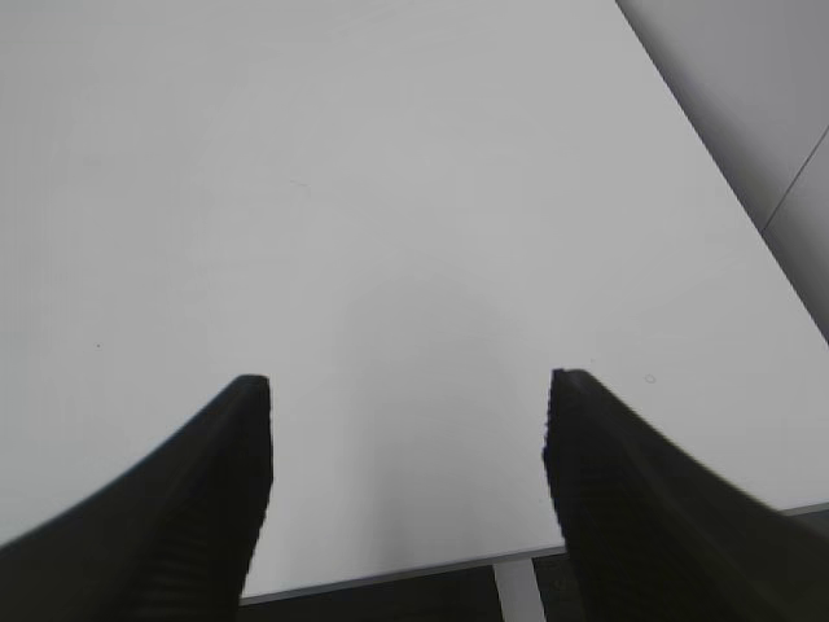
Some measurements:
For the white table leg @ (518, 592), give the up-or-down offset from the gripper's boresight in the wrist image.

7.9 in down

What is the remaining forward travel for the fingers to reach the white table leg @ (518, 592)?

5.1 in

Estimate the left/right move needed to align the gripper with the white table leg @ (518, 592).

2.2 in to the right

